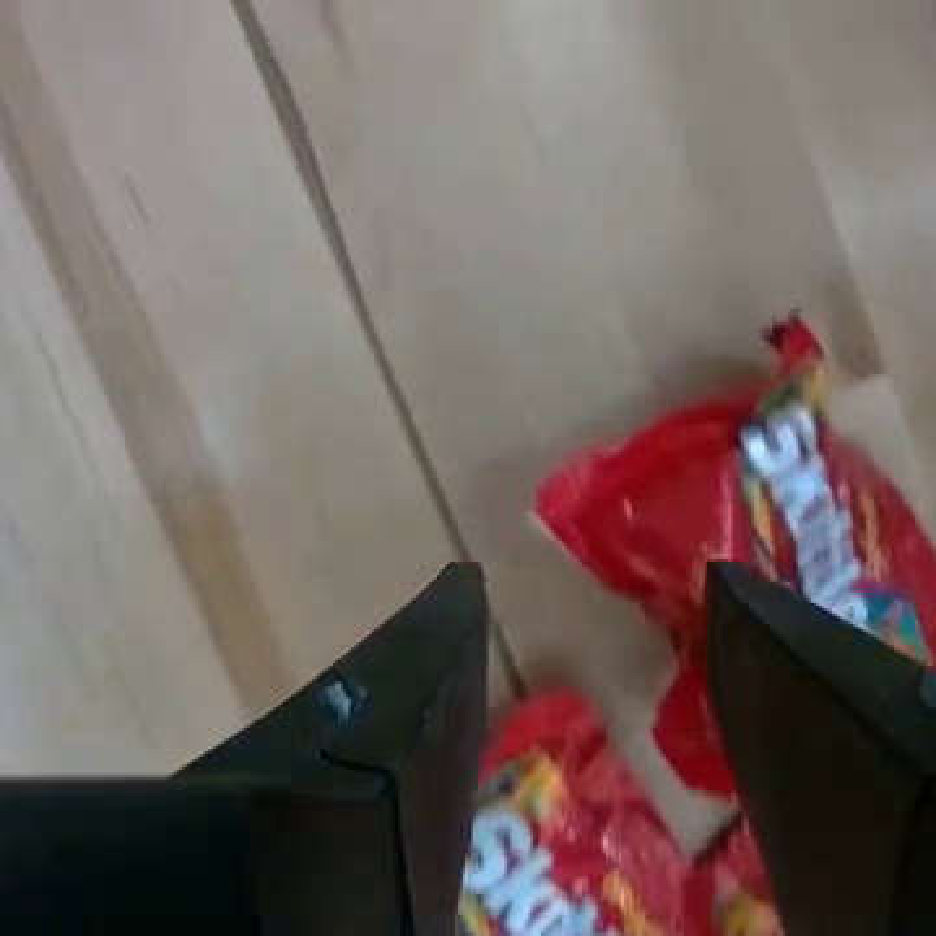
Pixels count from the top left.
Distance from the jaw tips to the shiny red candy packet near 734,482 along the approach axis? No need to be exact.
0.03 meters
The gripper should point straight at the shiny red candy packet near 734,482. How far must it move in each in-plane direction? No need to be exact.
Right 0.02 meters, then up 0.01 meters
